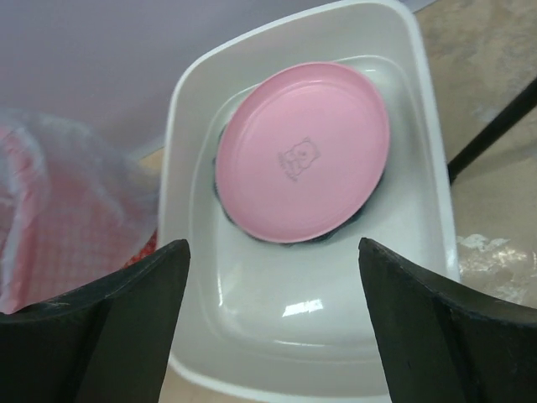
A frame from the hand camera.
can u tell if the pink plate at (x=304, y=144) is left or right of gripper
right
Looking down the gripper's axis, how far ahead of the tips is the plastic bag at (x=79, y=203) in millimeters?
82
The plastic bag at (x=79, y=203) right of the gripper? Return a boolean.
false
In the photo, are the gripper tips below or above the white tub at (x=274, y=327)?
above
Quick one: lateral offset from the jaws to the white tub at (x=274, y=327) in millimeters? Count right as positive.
+1
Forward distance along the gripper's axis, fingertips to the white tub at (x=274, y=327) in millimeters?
45
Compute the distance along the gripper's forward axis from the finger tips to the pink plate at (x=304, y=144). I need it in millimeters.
205
